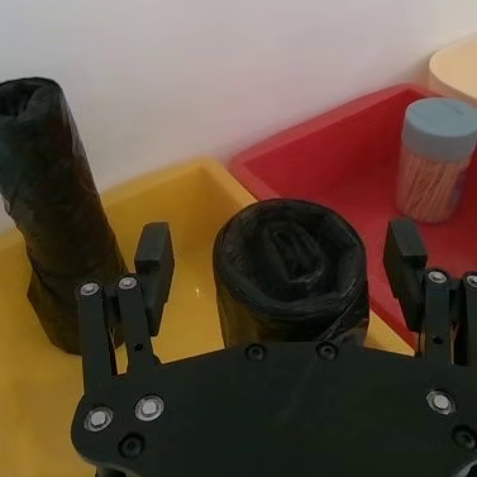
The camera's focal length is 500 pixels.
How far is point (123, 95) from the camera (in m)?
0.293
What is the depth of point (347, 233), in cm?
14.3
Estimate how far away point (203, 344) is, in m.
0.306
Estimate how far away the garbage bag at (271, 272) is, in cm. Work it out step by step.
Real size: about 4.2 cm
Opposite edges: (214, 273), (366, 271)
Apparent size = sqrt((366 - 214)^2 + (273 - 271)^2) = 152 px
Distance from the camera = focal length * real size / apparent size = 500 * 4.2 / 152 = 13.8 cm
